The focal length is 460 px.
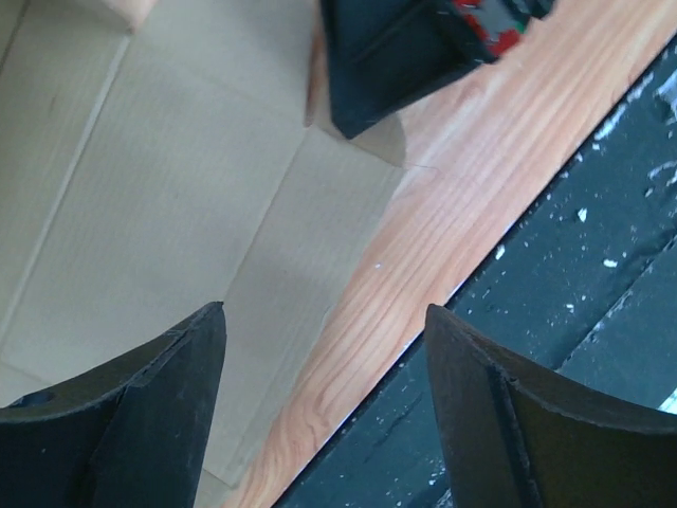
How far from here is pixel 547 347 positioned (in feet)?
0.758

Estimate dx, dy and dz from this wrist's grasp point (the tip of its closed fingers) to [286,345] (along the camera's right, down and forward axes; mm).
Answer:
(-22, 27, 80)

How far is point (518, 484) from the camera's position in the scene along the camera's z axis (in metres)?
0.077

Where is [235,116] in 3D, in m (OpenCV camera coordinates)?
(-0.049, -0.065, 0.216)

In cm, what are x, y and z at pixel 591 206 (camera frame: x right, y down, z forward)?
(12.4, -2.3, 22.5)

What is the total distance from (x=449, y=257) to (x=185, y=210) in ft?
0.429

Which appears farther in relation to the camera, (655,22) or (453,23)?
(655,22)

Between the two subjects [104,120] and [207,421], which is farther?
[104,120]

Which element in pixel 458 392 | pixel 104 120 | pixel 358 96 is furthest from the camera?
pixel 104 120

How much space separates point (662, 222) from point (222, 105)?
221 millimetres

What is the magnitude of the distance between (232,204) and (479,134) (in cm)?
12.4

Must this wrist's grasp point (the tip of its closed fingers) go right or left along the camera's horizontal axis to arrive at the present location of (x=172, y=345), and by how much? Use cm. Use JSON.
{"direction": "left", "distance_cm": 3.3}

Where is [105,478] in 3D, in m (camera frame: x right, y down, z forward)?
(-0.035, 0.034, 0.067)

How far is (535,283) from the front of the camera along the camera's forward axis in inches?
8.98

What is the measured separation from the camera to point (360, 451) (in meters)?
0.235

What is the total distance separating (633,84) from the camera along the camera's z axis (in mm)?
222

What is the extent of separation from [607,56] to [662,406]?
0.177 metres

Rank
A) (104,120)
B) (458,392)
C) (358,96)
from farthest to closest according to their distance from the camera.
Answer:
(104,120), (358,96), (458,392)

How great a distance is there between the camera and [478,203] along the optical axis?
22.5 centimetres

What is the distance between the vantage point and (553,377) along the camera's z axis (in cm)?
9.1

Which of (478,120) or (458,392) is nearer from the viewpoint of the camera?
(458,392)

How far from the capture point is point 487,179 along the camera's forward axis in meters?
0.224

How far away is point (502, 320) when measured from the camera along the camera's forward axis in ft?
0.753

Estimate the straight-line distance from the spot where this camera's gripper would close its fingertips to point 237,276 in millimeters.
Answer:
88

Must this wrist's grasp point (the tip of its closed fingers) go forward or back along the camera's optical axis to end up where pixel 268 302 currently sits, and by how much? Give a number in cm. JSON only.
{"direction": "forward", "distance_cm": 7.7}

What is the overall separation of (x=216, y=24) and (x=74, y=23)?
0.216 feet

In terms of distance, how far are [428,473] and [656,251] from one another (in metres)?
0.160
